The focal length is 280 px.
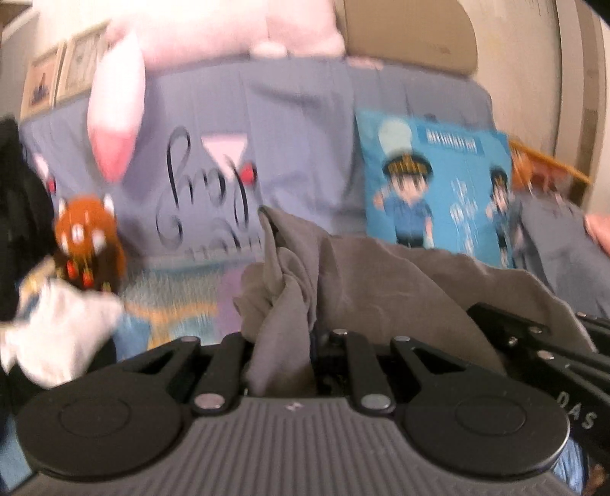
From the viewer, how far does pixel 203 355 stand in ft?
0.30

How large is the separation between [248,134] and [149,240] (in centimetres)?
34.2

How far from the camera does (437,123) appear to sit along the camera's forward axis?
52.6 centimetres

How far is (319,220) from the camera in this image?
2.044 feet

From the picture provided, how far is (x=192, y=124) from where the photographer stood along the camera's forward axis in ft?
1.80

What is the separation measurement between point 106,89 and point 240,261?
1.599ft

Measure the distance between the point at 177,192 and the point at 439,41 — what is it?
74.1 cm

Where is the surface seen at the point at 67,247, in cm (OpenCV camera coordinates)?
(-46.0, -0.4, 44.4)

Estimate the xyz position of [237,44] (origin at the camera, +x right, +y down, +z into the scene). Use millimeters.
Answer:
(-125, -460, 506)

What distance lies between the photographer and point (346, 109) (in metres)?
0.54

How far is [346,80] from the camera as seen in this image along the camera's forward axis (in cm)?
52.7

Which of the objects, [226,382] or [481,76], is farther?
[481,76]

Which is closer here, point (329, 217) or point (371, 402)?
point (371, 402)

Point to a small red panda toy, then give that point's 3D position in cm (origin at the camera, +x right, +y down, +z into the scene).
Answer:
[85, 237], at (-41.4, -2.3, 45.6)

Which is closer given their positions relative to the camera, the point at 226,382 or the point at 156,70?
the point at 226,382

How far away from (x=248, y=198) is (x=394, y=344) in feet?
1.80

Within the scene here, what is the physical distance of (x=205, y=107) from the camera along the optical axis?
539mm

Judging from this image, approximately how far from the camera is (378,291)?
0.16 m
